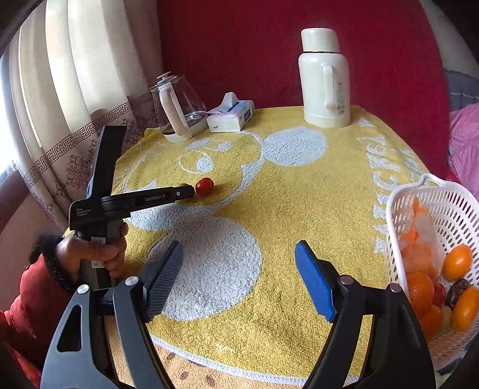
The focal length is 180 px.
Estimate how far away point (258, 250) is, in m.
0.20
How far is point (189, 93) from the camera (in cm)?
46.2
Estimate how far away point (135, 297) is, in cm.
6.4
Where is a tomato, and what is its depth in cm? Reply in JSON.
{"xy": [205, 186], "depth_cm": 27.9}
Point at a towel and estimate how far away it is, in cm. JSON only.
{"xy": [299, 209], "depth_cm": 22.6}
